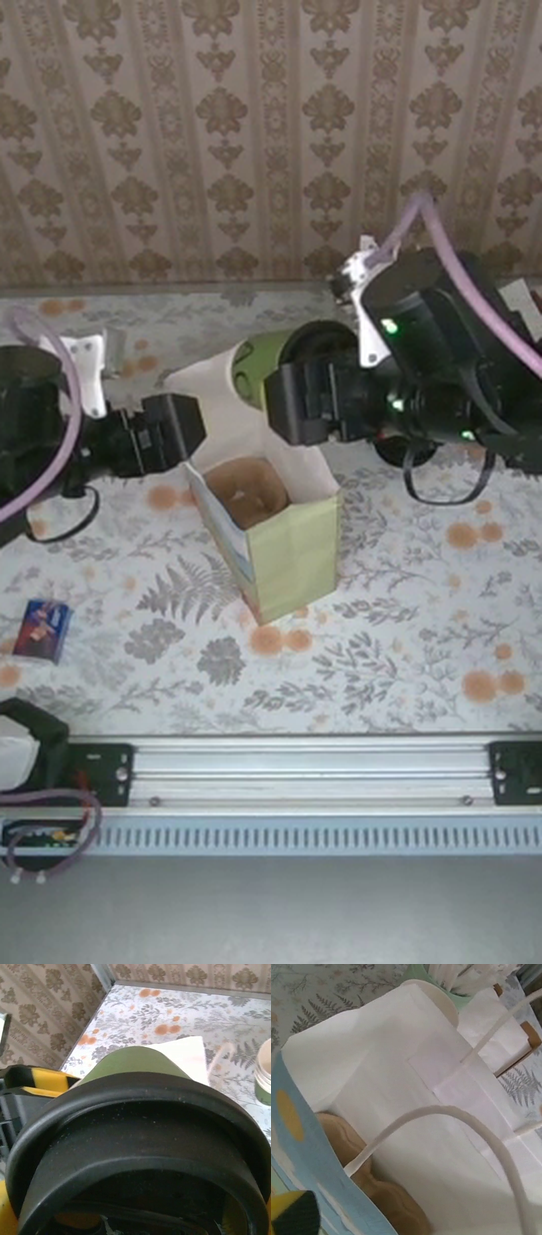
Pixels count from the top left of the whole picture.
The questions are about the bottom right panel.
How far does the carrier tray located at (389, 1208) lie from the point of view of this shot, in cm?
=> 38.0 centimeters
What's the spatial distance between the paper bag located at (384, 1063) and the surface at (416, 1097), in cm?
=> 4.2 centimeters
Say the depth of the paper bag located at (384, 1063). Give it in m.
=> 0.274 meters
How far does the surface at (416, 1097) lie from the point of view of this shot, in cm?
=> 27.3 centimeters
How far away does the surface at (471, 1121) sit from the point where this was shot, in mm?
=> 235 millimeters
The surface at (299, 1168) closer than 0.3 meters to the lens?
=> Yes
